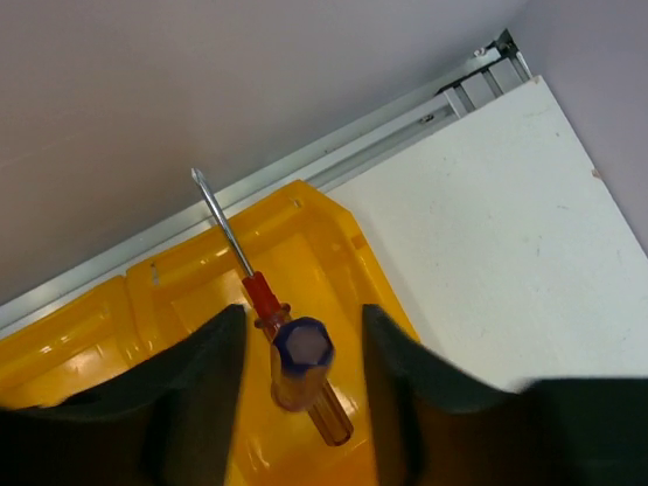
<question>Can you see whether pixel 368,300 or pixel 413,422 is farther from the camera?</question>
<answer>Pixel 368,300.</answer>
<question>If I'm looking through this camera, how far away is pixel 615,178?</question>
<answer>348 mm.</answer>
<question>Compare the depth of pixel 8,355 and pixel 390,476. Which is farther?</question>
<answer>Pixel 8,355.</answer>
